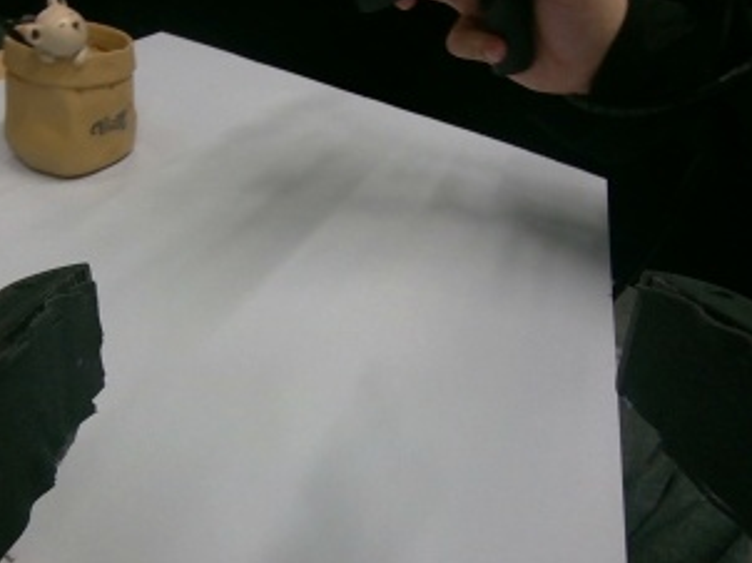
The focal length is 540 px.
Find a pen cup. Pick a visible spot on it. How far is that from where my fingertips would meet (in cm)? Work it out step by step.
Where the fingertips would meet: at (354, 305), depth ≈ 11.4 cm
Pen cup: at (68, 98), depth ≈ 32.2 cm
Forward = object depth − fingertip depth = 32.2 − 11.4 = 20.8 cm
Right of the fingertips ≈ -15.3 cm
Down from the fingertips ≈ -11.0 cm
Straight-line distance = √(forward² + right² + down²) = √(20.8² + (-15.3)² + (-11.0)²) = 28.1 cm
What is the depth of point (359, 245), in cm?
35.3
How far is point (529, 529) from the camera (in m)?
0.215
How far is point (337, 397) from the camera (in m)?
0.251
